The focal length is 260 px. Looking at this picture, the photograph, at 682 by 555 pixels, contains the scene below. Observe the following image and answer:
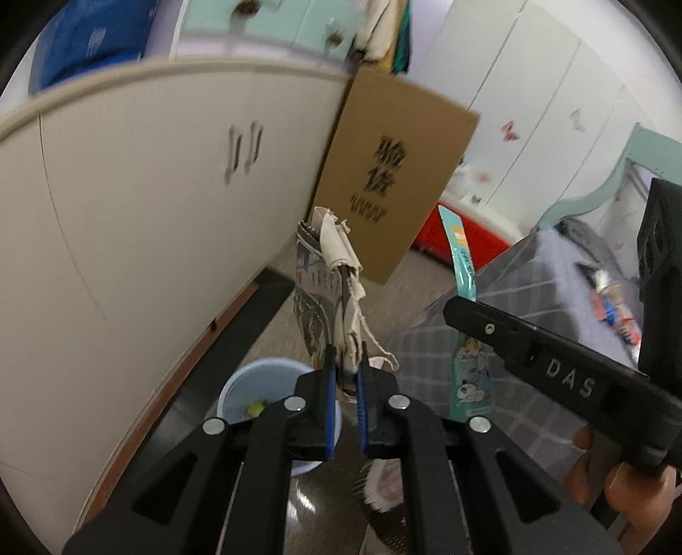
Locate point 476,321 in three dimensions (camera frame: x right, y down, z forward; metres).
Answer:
(0.068, 0.018, 0.120)

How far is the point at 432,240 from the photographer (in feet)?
4.495

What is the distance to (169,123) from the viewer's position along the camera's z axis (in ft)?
0.856

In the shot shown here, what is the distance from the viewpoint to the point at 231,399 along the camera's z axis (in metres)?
0.495

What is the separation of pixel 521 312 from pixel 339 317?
22.8cm

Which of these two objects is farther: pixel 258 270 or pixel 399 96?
pixel 258 270

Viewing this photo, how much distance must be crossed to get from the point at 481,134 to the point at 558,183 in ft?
1.968

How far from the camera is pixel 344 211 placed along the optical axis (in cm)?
103.3

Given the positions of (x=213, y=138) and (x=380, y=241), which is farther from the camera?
(x=380, y=241)

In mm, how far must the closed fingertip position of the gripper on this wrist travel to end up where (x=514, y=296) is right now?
233

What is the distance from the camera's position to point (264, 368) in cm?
52.7

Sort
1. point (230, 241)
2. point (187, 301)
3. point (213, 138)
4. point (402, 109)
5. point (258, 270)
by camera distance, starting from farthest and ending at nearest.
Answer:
point (258, 270) → point (402, 109) → point (230, 241) → point (187, 301) → point (213, 138)

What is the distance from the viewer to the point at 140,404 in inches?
18.70

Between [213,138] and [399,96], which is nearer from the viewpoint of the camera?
[213,138]

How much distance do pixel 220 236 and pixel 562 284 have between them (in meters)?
0.649

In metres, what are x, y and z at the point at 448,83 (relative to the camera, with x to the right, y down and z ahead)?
(0.588, -1.125, 1.057)

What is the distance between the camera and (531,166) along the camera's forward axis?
1.161 m

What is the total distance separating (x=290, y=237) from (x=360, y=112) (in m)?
0.595

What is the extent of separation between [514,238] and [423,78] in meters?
1.036

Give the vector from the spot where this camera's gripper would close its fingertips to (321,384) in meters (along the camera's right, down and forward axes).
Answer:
(-0.007, -0.001, -0.045)

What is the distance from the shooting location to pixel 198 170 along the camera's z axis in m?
0.382

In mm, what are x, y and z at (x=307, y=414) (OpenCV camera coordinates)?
(-11, 39, 71)

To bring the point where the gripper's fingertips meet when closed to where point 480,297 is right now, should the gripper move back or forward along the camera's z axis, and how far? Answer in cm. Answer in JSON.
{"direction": "forward", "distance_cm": 17.6}

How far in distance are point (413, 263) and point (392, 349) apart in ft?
3.333

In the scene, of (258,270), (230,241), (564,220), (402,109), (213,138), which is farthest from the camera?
(564,220)

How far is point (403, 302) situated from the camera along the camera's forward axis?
3.796ft

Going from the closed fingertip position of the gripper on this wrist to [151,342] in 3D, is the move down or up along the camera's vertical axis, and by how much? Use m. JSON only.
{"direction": "down", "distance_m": 0.092}
